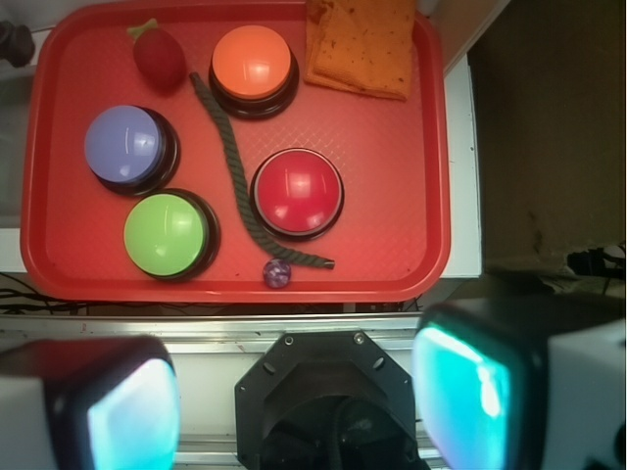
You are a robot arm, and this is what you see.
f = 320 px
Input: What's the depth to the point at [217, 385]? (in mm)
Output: ~290 millimeters.
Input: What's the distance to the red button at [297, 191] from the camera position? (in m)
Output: ~0.277 meters.
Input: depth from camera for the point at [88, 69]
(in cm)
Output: ~31.1 centimeters.
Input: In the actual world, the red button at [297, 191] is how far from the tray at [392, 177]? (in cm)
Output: ~9.9 centimeters.
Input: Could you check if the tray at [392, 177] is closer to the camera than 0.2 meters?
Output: Nope.
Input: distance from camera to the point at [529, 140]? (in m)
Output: ~0.288 meters.
